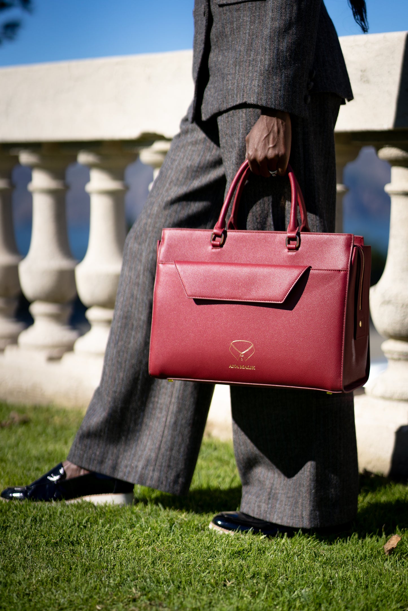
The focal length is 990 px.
What's the camera depth reading for the stone baluster at (101, 245)?
2.69 m.
Is the breadth of the grey herringbone trousers smaller than 0.3 m? Answer yes or no.
No.
would the burgundy leather handbag be more than 0.6 m across
Answer yes or no.
No.
Estimate the true distance between the burgundy leather handbag at (262, 303) and the stone baluster at (101, 245).
1.05 m.
how far is the grey herringbone trousers at (175, 412) from the bag front flap pocket at (238, 280) in real life
0.37 m.
